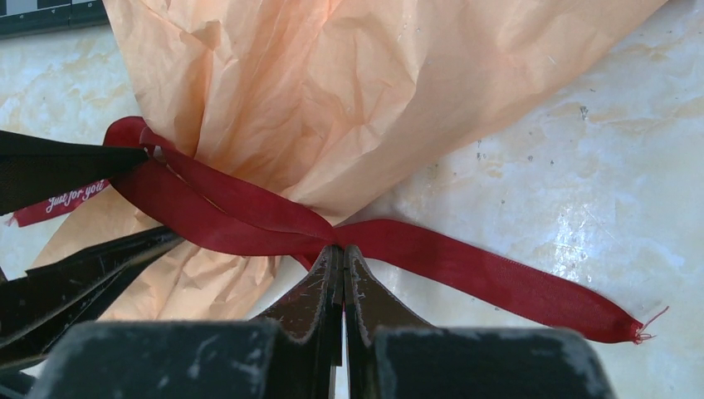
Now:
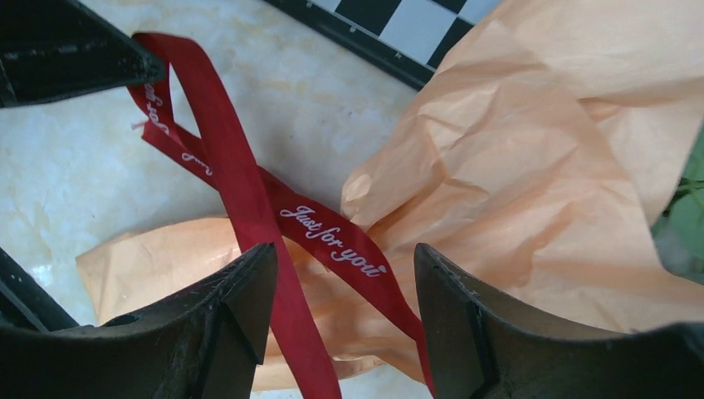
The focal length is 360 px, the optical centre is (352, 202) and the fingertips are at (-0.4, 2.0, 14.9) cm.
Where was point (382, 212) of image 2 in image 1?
[169, 109]
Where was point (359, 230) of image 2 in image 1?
[168, 142]
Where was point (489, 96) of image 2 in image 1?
out of view
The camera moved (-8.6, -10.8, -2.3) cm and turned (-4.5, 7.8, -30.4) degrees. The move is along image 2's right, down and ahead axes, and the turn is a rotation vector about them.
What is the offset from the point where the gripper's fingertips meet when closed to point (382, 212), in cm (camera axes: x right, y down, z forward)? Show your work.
Same point in image 1: (169, 109)
Lens distortion: small
With the camera's turn undone = (169, 109) rotated by (4.5, -7.8, 30.4) degrees = (188, -32)
Disparity in y = -32 - 212 = -244 px
Pixels from centre = -32 - 202 = -234 px
Depth = (focal length × move down - pixels from centre × move ahead) / disparity = (360 × (-10.8) - (-234) × (-2.3)) / (-244) = (-3888 - 538.2) / (-244) = -4426.2 / (-244) = 18.1 cm
Right of the camera = (x - centre x) × depth / focal length = (382 - 352) × 18.1 / 360 = 1.5 cm
Down from the camera = (y - centre y) × depth / focal length = (212 - 202) × 18.1 / 360 = 0.5 cm
Offset = (right, down, depth) - fingertips = (1.5, 0.5, 18.1) - (-0.4, 2.0, 14.9) = (1.9, -1.5, 3.2) cm
Between the fingers? no
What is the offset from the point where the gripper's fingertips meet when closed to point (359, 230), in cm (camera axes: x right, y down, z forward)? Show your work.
Same point in image 1: (168, 142)
Lens distortion: small
With the camera's turn undone = (168, 142) rotated by (4.5, -7.8, 30.4) degrees = (169, 0)
Disparity in y = 0 - 230 = -230 px
Pixels from centre = 0 - 202 = -202 px
Depth = (focal length × move down - pixels from centre × move ahead) / disparity = (360 × (-10.8) - (-202) × (-2.3)) / (-230) = (-3888 - 464.6) / (-230) = -4352.6 / (-230) = 18.9 cm
Right of the camera = (x - centre x) × depth / focal length = (359 - 352) × 18.9 / 360 = 0.4 cm
Down from the camera = (y - centre y) × depth / focal length = (230 - 202) × 18.9 / 360 = 1.5 cm
Offset = (right, down, depth) - fingertips = (0.4, 1.5, 18.9) - (-0.4, 2.0, 14.9) = (0.8, -0.5, 4.0) cm
Between the fingers? no
